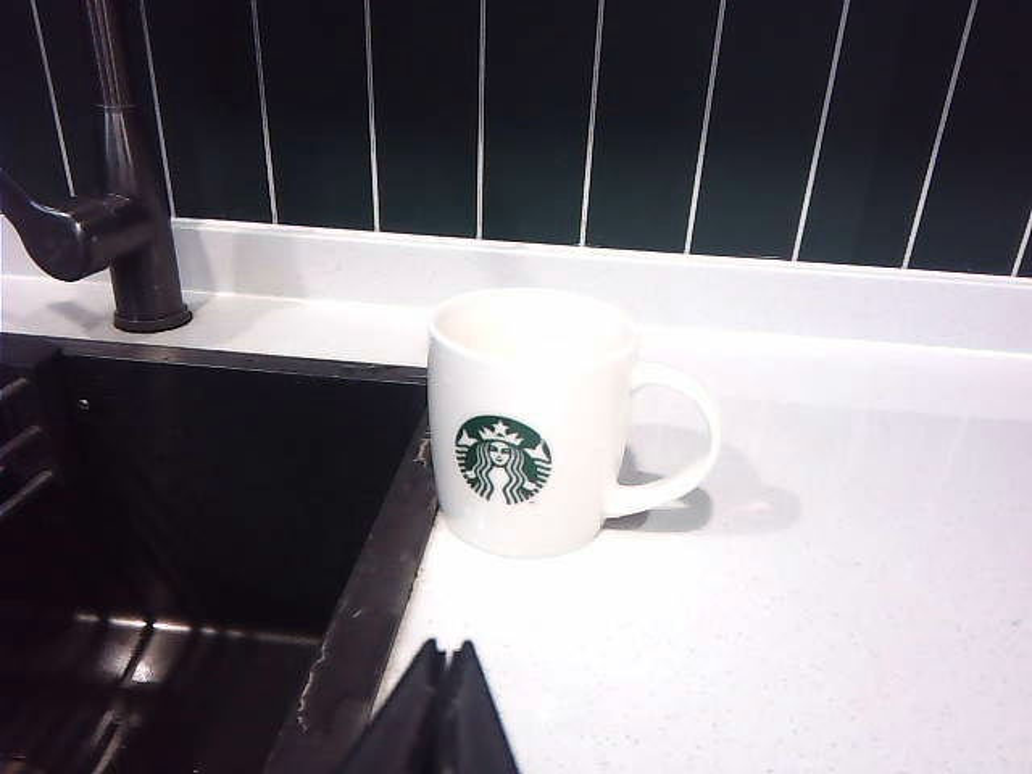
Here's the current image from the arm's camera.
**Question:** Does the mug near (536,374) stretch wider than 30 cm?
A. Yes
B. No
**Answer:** B

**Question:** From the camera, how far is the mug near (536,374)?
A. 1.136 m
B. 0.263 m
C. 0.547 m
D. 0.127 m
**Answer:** B

